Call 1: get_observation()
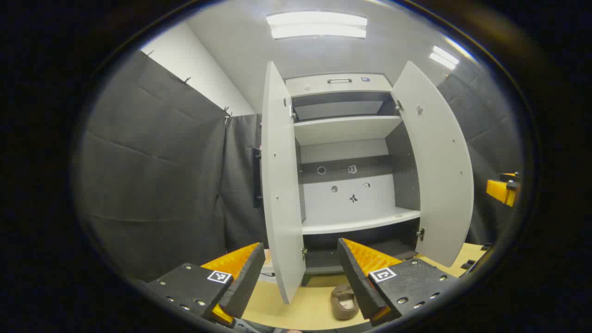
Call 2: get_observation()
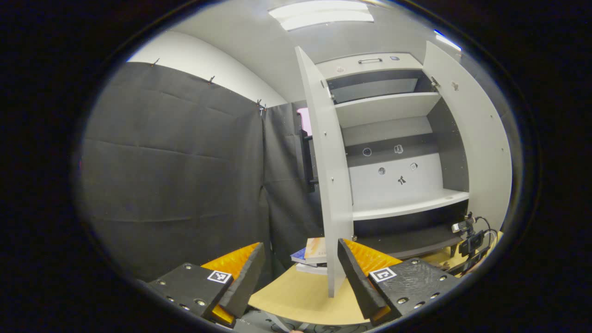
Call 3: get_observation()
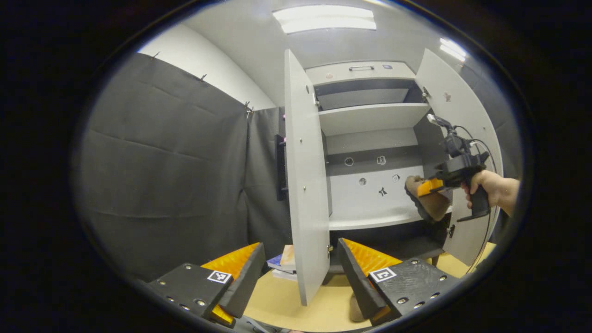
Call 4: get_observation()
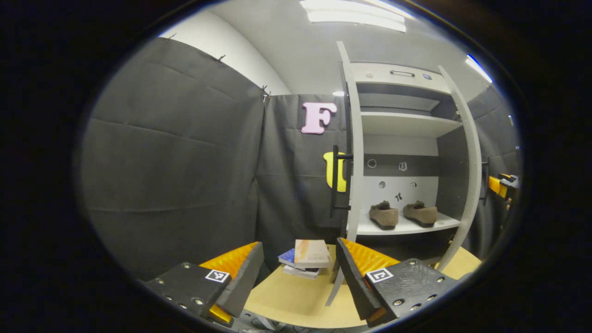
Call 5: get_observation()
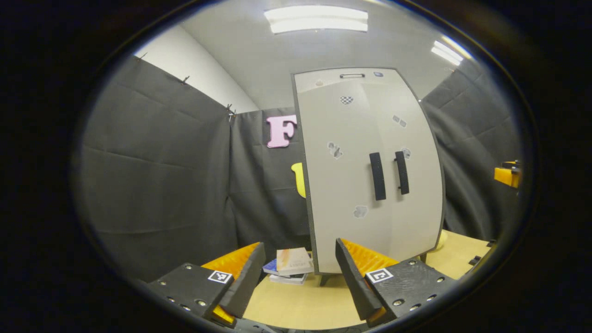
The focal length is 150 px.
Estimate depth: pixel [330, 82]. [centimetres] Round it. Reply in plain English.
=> Depth: 53 centimetres.
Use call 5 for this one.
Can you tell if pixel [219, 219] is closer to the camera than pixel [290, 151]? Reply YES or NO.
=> YES
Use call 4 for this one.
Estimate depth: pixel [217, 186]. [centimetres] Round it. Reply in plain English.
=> Depth: 77 centimetres.
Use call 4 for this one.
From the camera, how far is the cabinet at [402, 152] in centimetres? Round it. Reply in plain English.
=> I'd estimate 62 centimetres.
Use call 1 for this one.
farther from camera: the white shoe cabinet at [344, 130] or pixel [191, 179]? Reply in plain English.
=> Pixel [191, 179] is further.
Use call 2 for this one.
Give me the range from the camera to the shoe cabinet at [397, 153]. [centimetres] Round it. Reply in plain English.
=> The depth is 59 centimetres.
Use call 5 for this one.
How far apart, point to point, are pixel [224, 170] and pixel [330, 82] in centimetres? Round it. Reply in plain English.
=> They're about 101 centimetres apart.
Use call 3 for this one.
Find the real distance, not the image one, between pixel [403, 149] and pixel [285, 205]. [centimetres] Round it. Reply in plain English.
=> Somewhere around 88 centimetres.
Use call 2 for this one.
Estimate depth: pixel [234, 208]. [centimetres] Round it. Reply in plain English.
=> 88 centimetres from the camera.
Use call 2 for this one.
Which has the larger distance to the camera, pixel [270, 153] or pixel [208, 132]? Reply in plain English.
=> Pixel [270, 153] is further away.
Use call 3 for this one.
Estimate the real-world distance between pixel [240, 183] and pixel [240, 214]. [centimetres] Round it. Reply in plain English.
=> Approximately 28 centimetres.
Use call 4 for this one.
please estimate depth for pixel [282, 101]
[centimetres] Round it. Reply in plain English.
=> About 125 centimetres from the camera.
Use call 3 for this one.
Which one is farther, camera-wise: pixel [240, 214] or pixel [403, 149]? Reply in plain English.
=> pixel [240, 214]
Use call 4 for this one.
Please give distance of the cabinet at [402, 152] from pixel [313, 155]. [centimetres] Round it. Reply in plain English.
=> I'd say 66 centimetres.
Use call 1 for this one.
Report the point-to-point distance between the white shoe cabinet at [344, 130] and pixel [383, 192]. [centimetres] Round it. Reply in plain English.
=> Around 42 centimetres, point to point.
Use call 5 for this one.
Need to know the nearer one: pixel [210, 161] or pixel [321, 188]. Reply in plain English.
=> It's pixel [321, 188].
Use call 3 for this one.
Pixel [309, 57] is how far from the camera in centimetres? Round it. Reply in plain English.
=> Depth: 151 centimetres.
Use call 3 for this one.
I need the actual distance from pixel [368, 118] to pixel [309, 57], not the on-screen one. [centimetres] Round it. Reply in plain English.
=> I get 182 centimetres.
